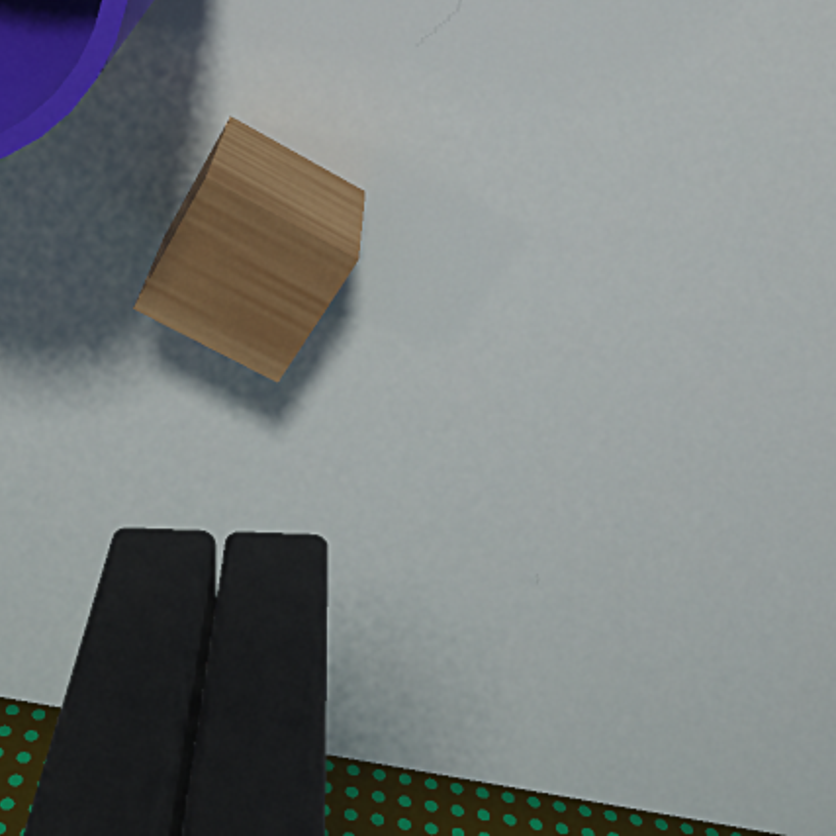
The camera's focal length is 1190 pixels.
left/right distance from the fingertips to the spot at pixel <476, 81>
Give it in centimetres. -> It comes to 4.1 centimetres to the right.
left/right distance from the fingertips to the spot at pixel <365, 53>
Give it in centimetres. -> It comes to 1.9 centimetres to the right.
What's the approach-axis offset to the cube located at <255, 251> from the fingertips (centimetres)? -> Looks like 9.4 centimetres.
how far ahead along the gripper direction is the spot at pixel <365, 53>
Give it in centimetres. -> 12.1 centimetres forward.
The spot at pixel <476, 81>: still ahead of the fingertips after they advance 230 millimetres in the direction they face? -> No.
